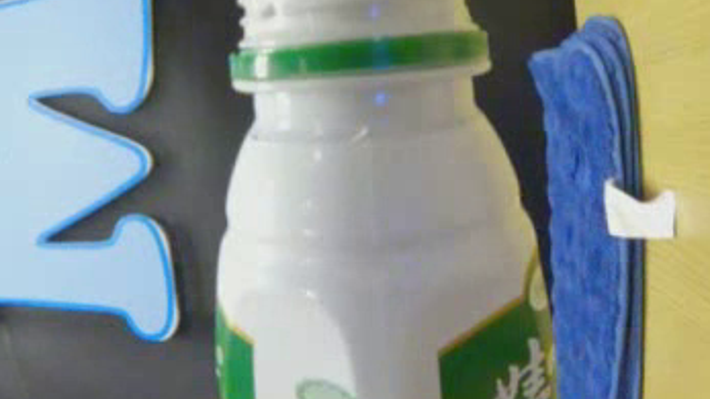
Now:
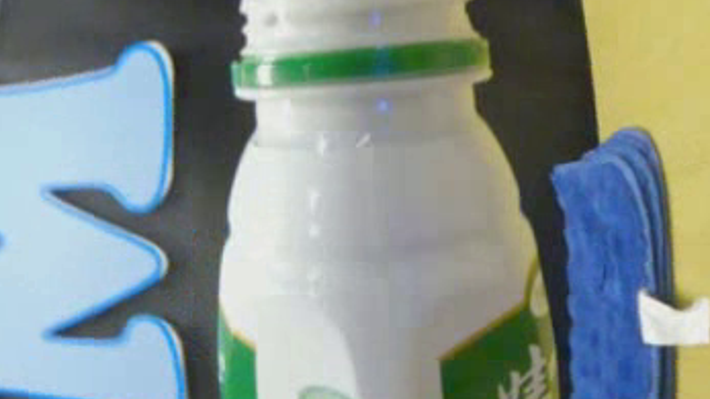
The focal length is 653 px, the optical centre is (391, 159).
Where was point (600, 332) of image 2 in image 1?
[574, 223]
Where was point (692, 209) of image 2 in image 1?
[658, 99]
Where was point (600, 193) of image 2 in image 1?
[571, 80]
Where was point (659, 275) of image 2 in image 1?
[627, 165]
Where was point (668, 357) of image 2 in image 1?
[635, 250]
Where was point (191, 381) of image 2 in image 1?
[179, 283]
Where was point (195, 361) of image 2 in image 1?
[184, 262]
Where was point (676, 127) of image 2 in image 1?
[644, 15]
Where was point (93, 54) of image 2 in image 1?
out of view
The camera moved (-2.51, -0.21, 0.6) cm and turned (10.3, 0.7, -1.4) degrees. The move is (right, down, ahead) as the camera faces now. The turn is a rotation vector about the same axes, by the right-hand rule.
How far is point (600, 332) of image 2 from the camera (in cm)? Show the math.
Match in image 1: (574, 223)
Lens distortion: too large to triangulate
Depth ≈ 42.9 cm
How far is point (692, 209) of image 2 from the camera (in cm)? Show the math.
Match in image 1: (658, 99)
Lens distortion: too large to triangulate
Depth ≈ 35.0 cm
